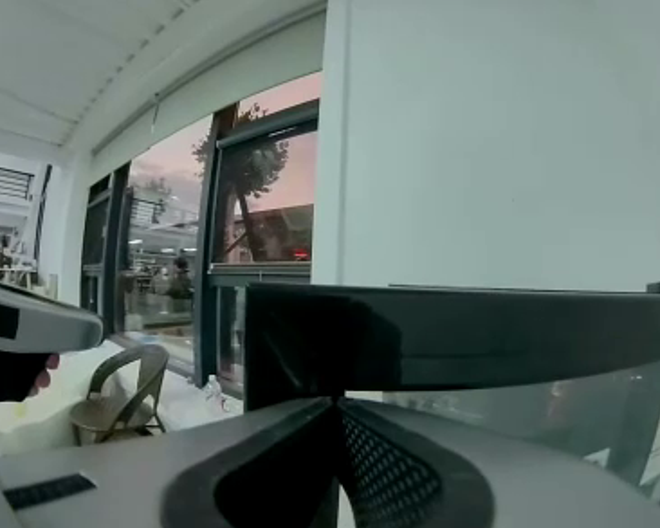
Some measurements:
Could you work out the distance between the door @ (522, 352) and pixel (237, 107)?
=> ~183.9 cm
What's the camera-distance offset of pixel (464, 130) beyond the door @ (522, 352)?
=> ~54.3 cm
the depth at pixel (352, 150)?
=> ~83.0 cm
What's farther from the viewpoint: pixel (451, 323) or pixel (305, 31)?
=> Pixel (305, 31)
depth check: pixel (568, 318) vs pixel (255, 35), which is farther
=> Pixel (255, 35)
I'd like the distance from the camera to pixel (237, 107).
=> ~150.2 cm
